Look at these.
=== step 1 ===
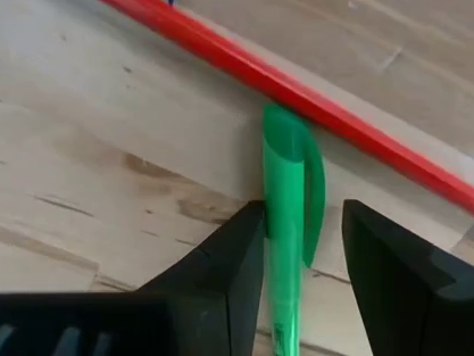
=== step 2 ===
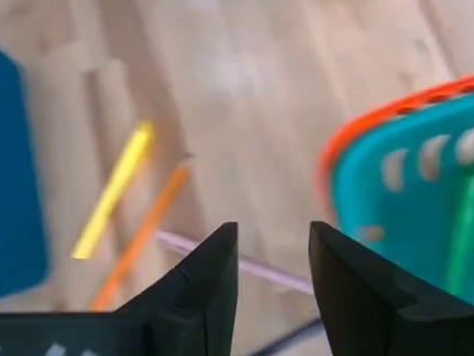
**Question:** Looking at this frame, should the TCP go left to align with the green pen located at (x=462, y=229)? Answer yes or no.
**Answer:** No

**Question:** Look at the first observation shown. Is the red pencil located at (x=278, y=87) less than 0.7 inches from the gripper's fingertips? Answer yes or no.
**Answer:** No

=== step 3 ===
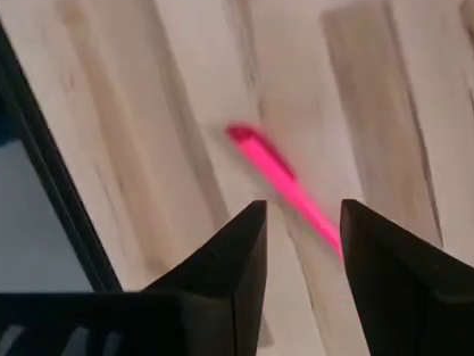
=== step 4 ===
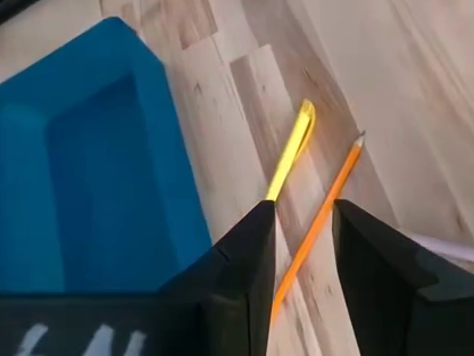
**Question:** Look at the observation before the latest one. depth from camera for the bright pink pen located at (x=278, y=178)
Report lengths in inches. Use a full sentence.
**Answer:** From where the picture was taken, the bright pink pen located at (x=278, y=178) is about 9 inches away.

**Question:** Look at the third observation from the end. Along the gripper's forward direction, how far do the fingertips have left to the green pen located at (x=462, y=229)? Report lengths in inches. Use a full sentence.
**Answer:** Measured along the approach axis, the fingertips are short of the green pen located at (x=462, y=229) by 5 inches.

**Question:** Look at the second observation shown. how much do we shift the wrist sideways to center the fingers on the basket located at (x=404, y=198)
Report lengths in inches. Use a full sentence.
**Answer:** Taken left-right from the claw, the basket located at (x=404, y=198) is located 4 inches to the right.

